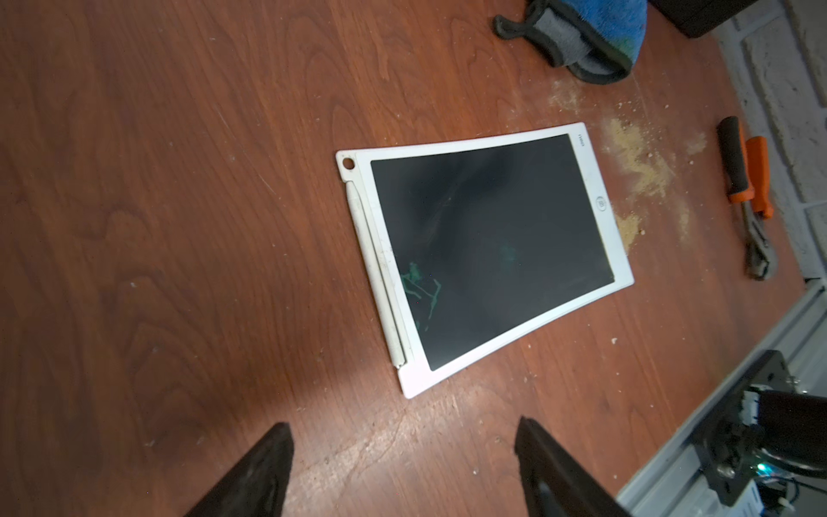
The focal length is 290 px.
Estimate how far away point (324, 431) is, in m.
0.170
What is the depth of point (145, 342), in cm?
14.7
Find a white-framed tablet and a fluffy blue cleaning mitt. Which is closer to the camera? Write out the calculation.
White-framed tablet: pixel (489, 235), depth ≈ 23.0 cm
Fluffy blue cleaning mitt: pixel (587, 35), depth ≈ 27.8 cm
Comparison: 23.0 < 27.8
Answer: white-framed tablet
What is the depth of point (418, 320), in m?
0.198
